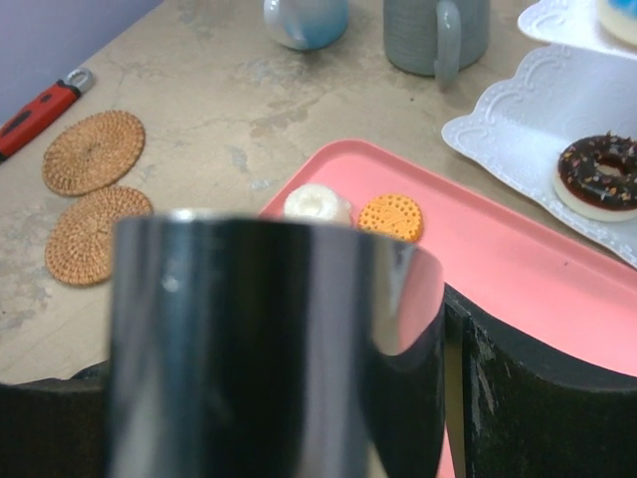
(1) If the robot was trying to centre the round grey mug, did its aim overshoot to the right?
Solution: no
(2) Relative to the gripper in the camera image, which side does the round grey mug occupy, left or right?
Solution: right
